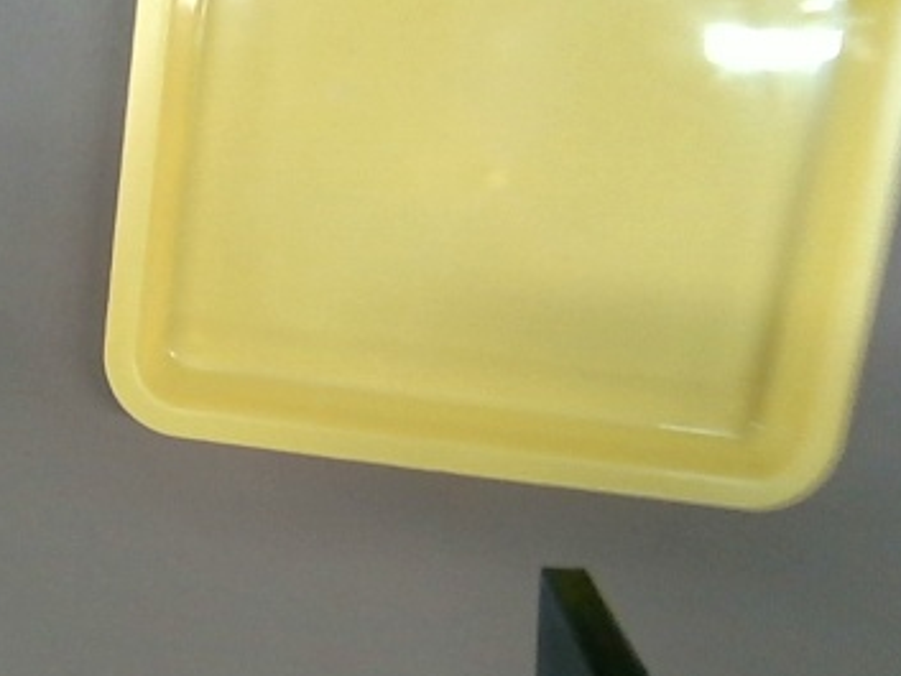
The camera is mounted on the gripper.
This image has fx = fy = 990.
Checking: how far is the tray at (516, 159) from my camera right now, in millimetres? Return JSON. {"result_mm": 450}
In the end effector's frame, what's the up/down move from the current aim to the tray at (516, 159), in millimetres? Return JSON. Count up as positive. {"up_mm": 57}
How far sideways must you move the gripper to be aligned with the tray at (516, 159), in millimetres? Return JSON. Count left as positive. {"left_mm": -102}
